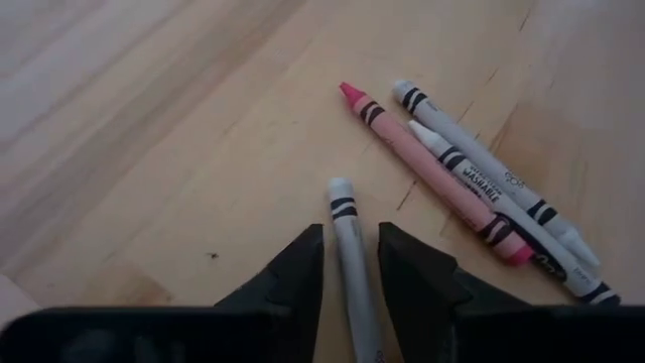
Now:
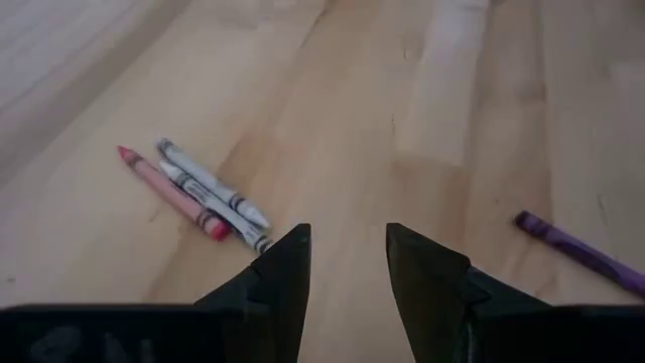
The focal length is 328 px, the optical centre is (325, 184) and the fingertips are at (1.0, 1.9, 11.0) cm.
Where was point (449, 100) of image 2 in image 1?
out of view
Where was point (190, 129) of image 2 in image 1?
[442, 77]
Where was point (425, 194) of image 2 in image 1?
out of view
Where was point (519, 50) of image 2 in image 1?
out of view
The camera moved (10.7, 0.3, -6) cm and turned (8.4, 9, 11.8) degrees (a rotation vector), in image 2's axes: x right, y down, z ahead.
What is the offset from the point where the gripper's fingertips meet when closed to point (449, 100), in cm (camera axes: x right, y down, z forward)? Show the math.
Match in image 1: out of view, so can't triangulate
Depth ≈ 22.6 cm
Right of the camera ≈ 8.7 cm
Down from the camera ≈ -5.8 cm
Offset = (right, down, depth) - fingertips = (8.7, -5.8, 22.6) - (1.0, 1.9, 11.0) = (7.7, -7.7, 11.6) cm
Is that point where the fingertips would close? no
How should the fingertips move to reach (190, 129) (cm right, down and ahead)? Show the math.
Match in image 1: (442, 77)
Lens distortion: small
Corrected for the turn = (442, 77) rotated by (-8.4, -9, -11.8) degrees = (366, 116)
Disparity in x = 366 - 190 = 176 px
Pixels from centre = 366 - 325 = 41 px
Depth = (focal length × move right - pixels from centre × move ahead) / disparity = (328 × 10.7 - 41 × (-6)) / 176 = (3509.6 - (-246)) / 176 = 3755.6 / 176 = 21.3 cm
Right of the camera = (x - centre x) × depth / focal length = (190 - 325) × 21.3 / 328 = -8.8 cm
Down from the camera = (y - centre y) × depth / focal length = (129 - 184) × 21.3 / 328 = -3.6 cm
Offset = (right, down, depth) - fingertips = (-8.8, -3.6, 21.3) - (1.0, 1.9, 11.0) = (-9.8, -5.5, 10.3) cm
Is that point where the fingertips would close? no
